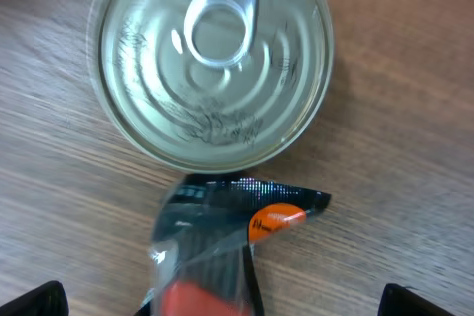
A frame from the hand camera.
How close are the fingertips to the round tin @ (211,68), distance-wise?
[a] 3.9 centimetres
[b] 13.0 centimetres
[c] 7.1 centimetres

[c] 7.1 centimetres

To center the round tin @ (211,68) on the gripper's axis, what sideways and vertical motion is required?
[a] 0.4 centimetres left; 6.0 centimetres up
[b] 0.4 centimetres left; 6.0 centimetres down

[a] 0.4 centimetres left; 6.0 centimetres up

